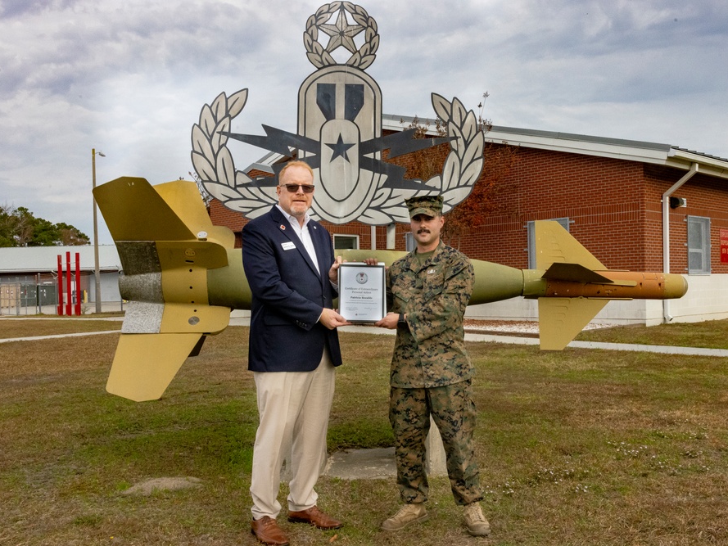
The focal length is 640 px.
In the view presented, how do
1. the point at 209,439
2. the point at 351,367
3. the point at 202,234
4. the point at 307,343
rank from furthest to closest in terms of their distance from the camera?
the point at 351,367 → the point at 209,439 → the point at 202,234 → the point at 307,343

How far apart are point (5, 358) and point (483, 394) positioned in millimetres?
9541

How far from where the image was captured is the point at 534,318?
652 inches

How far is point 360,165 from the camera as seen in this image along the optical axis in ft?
21.4

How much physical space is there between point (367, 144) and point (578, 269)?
8.08ft

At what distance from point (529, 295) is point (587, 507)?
1.98 meters

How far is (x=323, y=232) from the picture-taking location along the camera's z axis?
4.10 m

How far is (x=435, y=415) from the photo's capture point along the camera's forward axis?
12.5 feet

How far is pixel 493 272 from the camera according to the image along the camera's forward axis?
5.40 metres

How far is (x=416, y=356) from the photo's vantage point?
12.5ft

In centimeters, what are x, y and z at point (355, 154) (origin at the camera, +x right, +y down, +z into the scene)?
(-8, -121, 650)

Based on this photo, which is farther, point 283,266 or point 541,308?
point 541,308

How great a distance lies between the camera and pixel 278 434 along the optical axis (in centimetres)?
371

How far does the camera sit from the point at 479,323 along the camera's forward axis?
54.7 feet

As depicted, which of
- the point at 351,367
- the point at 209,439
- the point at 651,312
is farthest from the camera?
the point at 651,312

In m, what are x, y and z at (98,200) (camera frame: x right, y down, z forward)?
(-1.98, -0.54, 4.78)

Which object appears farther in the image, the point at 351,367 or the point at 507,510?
the point at 351,367

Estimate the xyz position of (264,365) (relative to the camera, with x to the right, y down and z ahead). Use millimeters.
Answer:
(-576, 538, 3712)

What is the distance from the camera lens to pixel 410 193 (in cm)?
664

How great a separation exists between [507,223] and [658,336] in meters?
5.45

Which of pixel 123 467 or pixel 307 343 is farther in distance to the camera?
pixel 123 467

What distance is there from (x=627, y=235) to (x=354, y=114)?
10.3 meters

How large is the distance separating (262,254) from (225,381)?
6.19 m
